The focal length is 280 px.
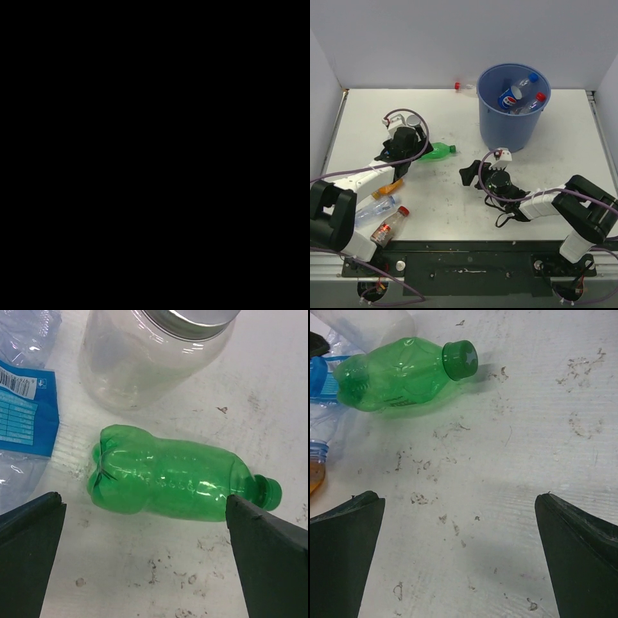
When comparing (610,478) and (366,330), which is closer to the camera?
(610,478)

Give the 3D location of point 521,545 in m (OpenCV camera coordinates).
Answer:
(0.040, 0.056, 0.191)

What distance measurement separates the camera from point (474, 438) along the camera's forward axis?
0.242m

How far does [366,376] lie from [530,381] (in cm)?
15.8

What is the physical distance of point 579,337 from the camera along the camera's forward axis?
0.215 meters

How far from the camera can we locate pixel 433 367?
0.792ft

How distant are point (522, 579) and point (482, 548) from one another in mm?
36

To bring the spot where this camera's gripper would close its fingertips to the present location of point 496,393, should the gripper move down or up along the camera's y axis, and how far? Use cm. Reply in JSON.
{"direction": "up", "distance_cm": 7.9}

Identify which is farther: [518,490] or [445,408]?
[445,408]

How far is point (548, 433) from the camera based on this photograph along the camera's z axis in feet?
0.673

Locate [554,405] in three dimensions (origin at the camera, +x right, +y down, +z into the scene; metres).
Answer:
(0.068, -0.044, 0.209)

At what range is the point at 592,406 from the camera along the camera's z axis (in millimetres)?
193

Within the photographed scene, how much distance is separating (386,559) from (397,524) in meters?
0.033

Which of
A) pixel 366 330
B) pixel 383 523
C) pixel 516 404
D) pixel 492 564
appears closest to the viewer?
pixel 492 564

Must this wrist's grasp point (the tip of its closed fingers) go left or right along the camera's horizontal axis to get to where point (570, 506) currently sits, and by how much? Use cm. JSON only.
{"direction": "right", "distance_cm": 4.8}

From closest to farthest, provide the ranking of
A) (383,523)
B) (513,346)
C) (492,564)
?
(492,564) → (513,346) → (383,523)

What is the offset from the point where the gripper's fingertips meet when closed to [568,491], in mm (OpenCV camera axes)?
(72, 1, 36)

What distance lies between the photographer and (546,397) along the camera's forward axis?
0.707ft

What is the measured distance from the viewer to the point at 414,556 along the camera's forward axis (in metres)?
0.238

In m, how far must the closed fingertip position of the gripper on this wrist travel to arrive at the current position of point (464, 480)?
0.084

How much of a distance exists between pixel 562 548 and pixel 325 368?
383 millimetres

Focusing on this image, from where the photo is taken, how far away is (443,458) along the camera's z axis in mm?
254

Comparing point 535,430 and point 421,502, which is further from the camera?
point 421,502

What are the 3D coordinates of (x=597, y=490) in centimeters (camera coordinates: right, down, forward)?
(8.5, 1.7, 17.5)

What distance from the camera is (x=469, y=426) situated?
0.817 ft

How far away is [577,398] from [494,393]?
7.3 centimetres

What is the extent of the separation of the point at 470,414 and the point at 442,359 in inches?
2.08
